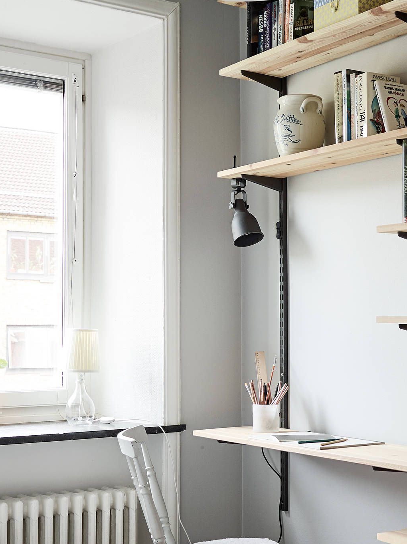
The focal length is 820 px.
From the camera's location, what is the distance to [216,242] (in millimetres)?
3298

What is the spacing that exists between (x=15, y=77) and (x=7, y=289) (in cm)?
87

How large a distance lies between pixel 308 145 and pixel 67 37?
1253 millimetres

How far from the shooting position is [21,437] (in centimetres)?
285

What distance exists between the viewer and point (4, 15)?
321 cm

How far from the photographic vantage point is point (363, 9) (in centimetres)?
247

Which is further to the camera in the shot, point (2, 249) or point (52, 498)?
point (2, 249)

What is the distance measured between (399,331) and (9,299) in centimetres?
164

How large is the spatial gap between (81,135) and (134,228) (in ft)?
1.77

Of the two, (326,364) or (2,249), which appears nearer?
(326,364)

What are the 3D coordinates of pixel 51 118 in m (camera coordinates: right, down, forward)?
(-0.64, -0.65, 3.55)

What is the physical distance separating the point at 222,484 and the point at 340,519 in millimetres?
618

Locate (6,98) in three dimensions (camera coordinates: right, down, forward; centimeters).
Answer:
(-81, -71, 345)

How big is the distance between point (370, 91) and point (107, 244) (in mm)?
1443

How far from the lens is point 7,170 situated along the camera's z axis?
135 inches

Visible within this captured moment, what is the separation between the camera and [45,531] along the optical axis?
2.83 metres

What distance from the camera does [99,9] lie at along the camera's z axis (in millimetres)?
3151

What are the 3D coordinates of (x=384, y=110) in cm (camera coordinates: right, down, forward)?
(53, -47, 241)

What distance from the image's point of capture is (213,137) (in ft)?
10.9

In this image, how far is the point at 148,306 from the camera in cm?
324
